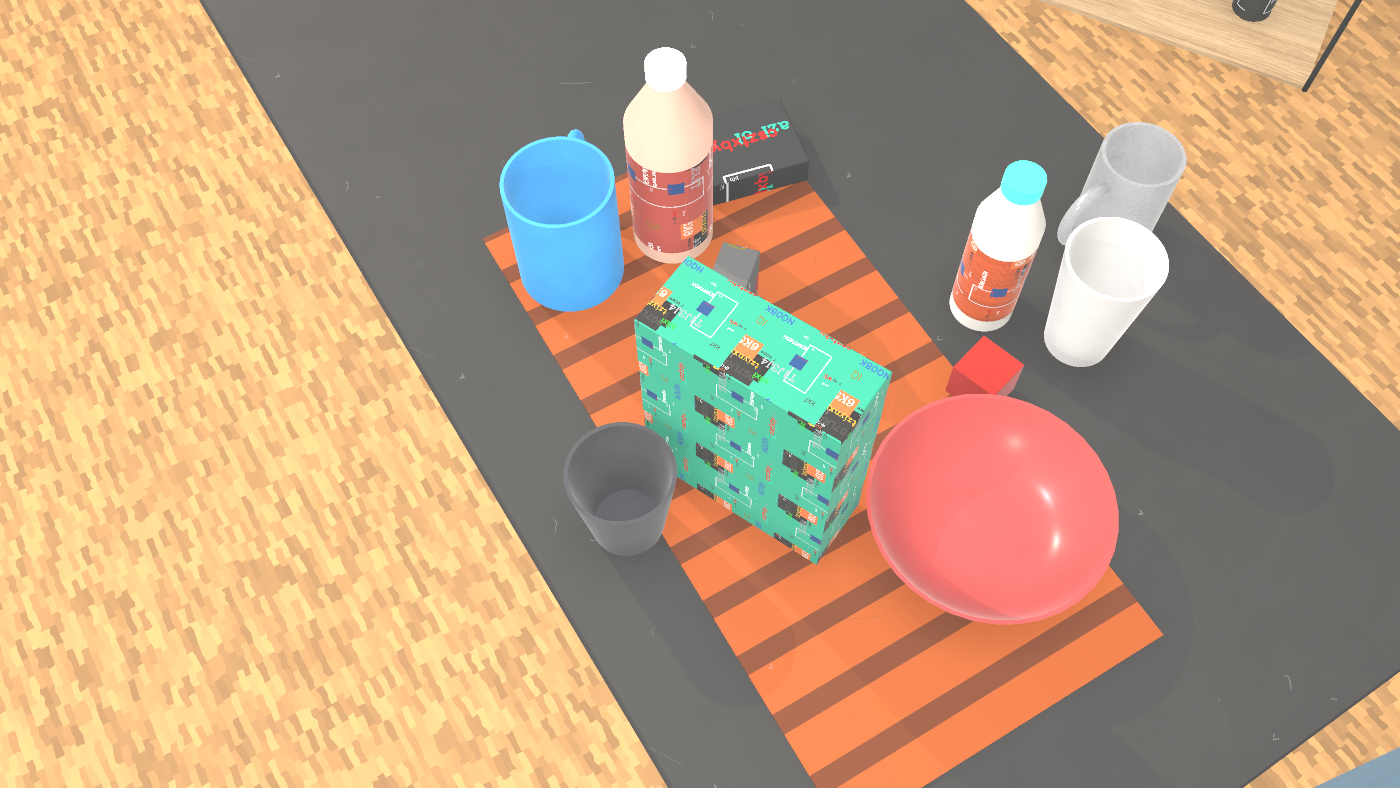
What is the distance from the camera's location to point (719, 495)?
3.016 feet

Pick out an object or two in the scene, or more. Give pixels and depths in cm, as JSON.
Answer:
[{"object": "bottle", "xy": [669, 162], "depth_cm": 92.3}]

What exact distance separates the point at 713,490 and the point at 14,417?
4.922 feet

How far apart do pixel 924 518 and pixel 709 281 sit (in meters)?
0.266

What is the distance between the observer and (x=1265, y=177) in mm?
2153

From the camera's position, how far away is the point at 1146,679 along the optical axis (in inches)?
34.18

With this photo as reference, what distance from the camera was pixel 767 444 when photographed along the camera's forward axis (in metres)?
0.797

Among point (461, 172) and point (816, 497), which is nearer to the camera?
point (816, 497)

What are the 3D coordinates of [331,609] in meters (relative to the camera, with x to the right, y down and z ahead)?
(-0.534, 0.312, 1.794)

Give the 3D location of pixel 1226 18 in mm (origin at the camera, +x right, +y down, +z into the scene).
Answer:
(986, -703, 2321)

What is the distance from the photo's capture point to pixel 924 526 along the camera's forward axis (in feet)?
3.011

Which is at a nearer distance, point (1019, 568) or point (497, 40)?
point (1019, 568)

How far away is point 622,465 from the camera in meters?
0.908

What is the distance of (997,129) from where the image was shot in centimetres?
110.6

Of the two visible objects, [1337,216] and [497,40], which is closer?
[497,40]

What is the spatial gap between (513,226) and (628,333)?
13.1cm

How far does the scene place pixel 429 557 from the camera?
1.831 meters

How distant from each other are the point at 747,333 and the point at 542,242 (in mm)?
235
